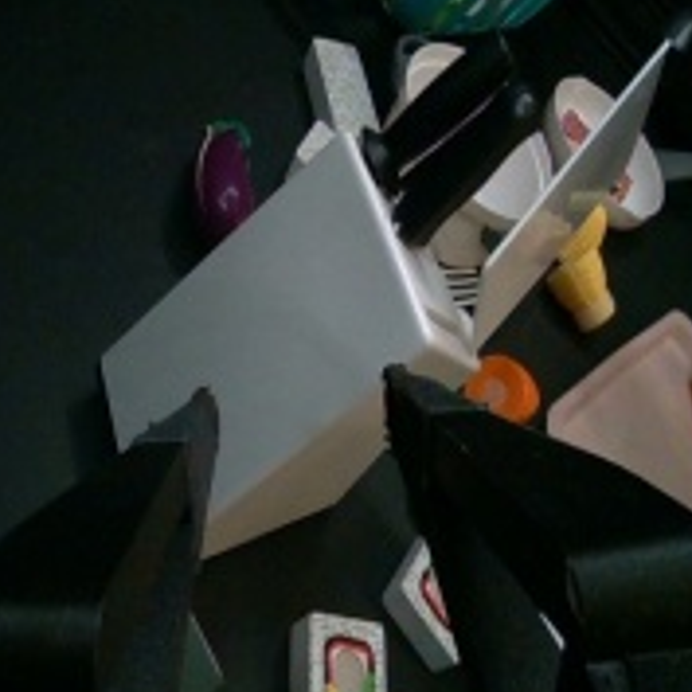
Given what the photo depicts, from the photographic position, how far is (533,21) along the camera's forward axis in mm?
597

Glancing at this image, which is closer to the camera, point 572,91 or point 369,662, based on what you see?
point 369,662

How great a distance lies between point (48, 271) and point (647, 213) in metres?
0.450

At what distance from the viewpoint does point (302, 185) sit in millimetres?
225

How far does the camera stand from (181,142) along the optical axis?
0.356 metres

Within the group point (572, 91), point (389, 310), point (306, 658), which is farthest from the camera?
point (572, 91)

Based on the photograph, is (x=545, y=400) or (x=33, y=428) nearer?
(x=33, y=428)

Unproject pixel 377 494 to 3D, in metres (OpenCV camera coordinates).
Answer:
(0.016, 0.058, 0.324)

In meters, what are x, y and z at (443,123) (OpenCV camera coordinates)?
(0.034, -0.058, 0.214)

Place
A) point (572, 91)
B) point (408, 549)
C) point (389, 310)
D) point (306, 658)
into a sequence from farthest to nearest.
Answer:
point (572, 91) > point (408, 549) > point (306, 658) > point (389, 310)

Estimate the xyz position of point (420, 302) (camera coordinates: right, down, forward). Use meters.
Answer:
(0.024, -0.011, 0.202)

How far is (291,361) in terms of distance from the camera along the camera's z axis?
0.219m

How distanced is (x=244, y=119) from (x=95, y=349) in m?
0.160

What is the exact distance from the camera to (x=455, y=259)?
1.318ft

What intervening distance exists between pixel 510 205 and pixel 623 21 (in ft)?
1.230

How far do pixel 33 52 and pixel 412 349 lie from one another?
271 mm

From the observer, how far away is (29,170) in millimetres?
302

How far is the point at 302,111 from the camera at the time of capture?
41.5 centimetres

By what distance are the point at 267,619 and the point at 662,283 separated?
0.401 m

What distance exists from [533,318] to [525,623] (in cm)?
33.7

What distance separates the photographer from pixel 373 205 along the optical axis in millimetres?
212

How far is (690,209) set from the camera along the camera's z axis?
58.4 cm

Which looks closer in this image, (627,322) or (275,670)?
(275,670)
